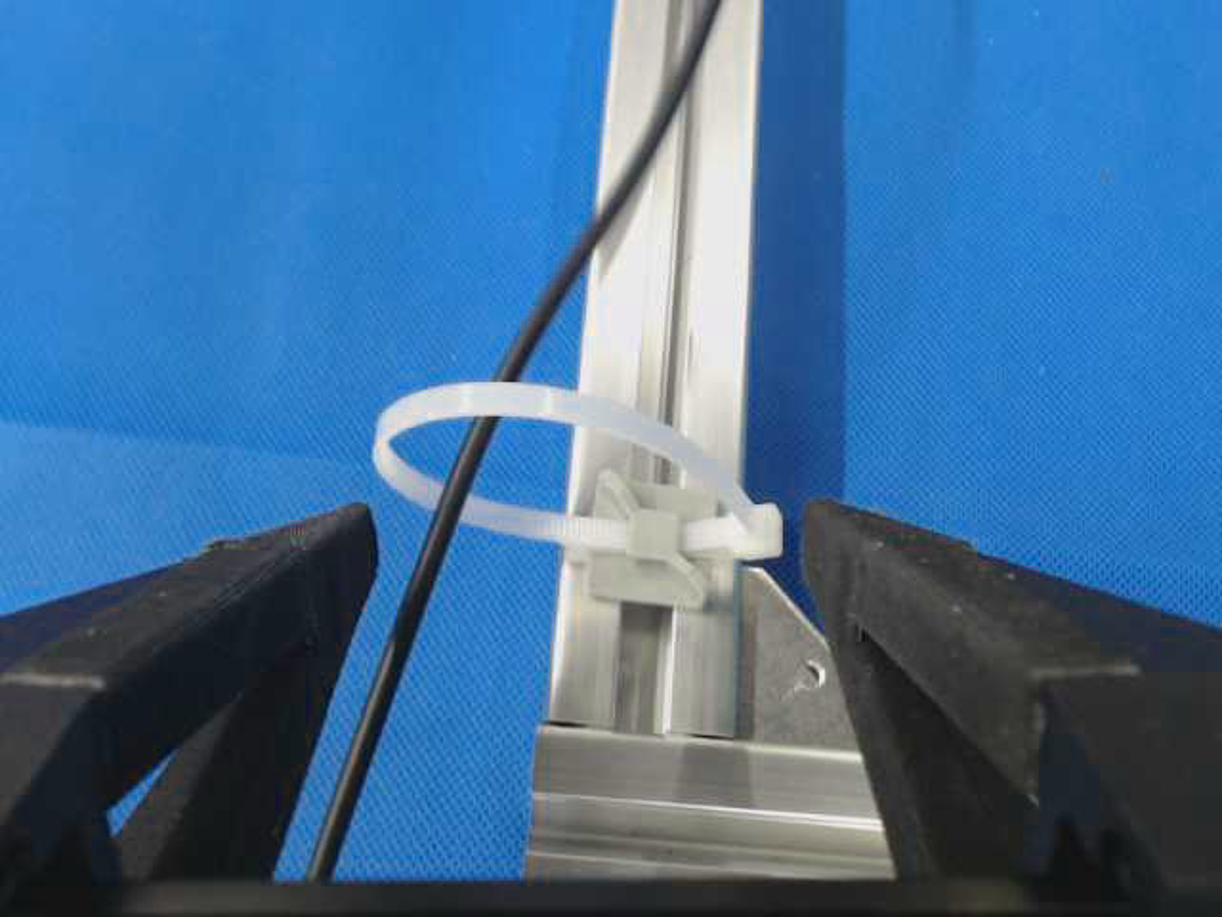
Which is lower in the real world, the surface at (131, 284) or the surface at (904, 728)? The surface at (131, 284) is lower.
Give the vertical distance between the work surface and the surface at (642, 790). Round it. Its height is 0.03 m.
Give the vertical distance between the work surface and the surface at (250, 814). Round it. Its height is 0.11 m.
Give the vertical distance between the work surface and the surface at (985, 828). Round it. Its height is 0.11 m.
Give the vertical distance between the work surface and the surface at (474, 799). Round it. Its height is 0.00 m.
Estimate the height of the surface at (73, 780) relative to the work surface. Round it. It's 0.15 m up.
